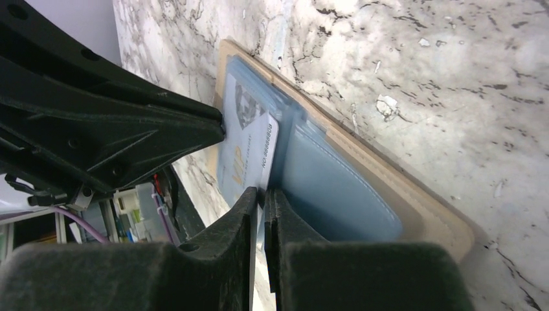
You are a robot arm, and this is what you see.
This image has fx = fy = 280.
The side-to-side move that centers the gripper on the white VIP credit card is 0.9 cm left.
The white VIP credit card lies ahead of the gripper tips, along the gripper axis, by 2.2 cm.
